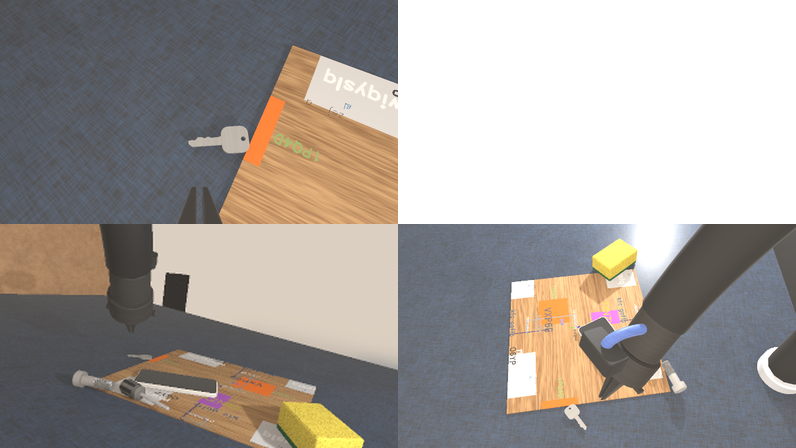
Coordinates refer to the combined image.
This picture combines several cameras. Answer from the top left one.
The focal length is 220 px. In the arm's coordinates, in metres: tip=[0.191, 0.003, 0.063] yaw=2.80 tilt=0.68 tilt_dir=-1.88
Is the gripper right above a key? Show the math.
Key: at (226, 140)
Spot straight below the gripper: (202, 194)
Gap right in the image ≈ 0.022 m
Gap up in the image ≈ 0.044 m
Image right, in the arm's axes = (cos(yaw), sin(yaw)) = (cos(2.80), sin(2.80)) = (-0.942, 0.335)
Image up, in the arm's axes = (-sin(yaw), cos(yaw)) = (-0.335, -0.942)
Move = gap right × image right + gap up × image up = 0.022 × (-0.942, 0.335) + 0.044 × (-0.335, -0.942) = (-0.035, -0.034) m
Target = tip + move = (0.191, 0.003) + (-0.035, -0.034) = (0.156, -0.031) m
Length of the move = √((-0.035)² + (-0.034)²) = 0.049 m
Lined up (within 0.02 m)? 0.049 ≥ 0.02, so no
